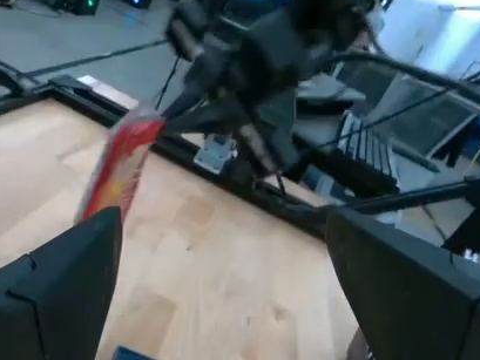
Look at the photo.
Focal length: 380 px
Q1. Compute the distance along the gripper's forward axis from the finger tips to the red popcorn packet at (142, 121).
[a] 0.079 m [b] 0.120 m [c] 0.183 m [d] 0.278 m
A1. c

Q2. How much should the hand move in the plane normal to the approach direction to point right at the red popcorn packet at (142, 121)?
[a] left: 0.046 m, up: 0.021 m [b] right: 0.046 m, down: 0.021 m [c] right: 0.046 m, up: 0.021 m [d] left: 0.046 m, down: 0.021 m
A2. d

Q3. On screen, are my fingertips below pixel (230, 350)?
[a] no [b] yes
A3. a

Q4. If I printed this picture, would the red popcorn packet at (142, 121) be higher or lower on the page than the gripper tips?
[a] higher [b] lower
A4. a

